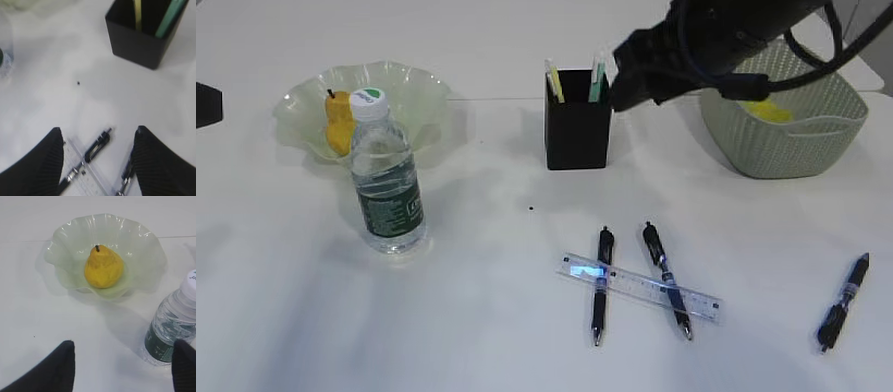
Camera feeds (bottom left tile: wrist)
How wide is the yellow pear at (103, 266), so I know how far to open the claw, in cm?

~7 centimetres

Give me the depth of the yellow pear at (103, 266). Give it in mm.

~375 millimetres

